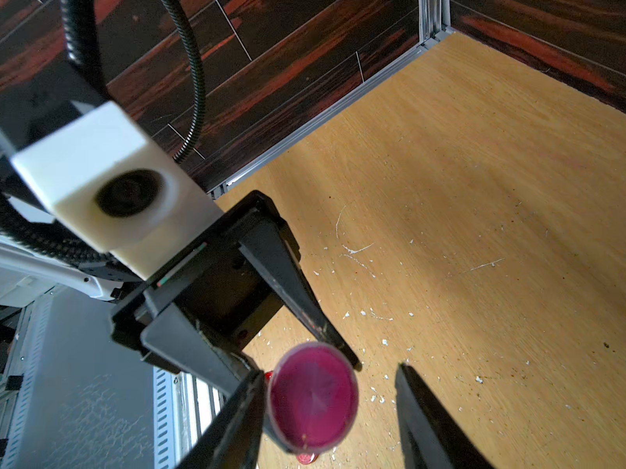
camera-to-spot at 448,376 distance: 32.1cm
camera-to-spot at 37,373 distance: 65.5cm
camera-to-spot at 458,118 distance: 47.4cm
